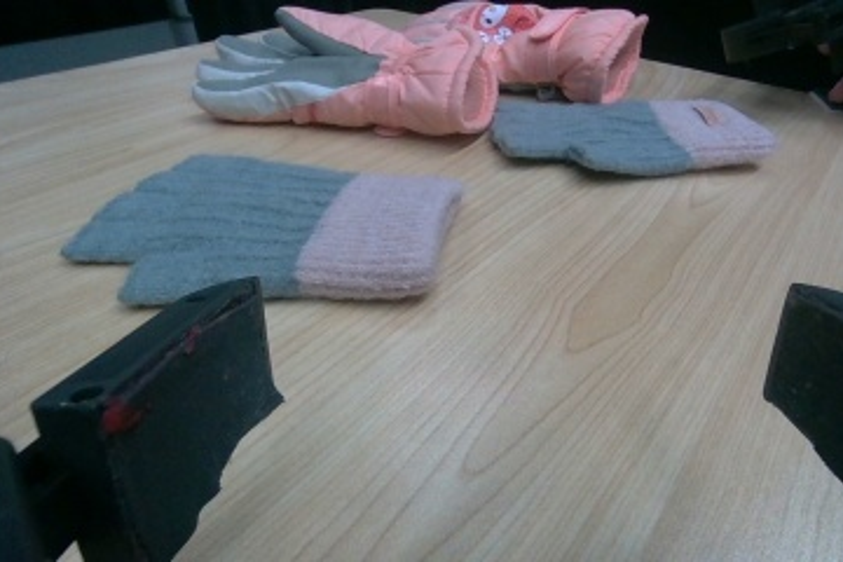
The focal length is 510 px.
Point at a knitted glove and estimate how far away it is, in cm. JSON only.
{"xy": [333, 232], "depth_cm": 20.7}
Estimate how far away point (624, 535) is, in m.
0.13
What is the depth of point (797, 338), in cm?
8.2
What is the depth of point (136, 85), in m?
0.39
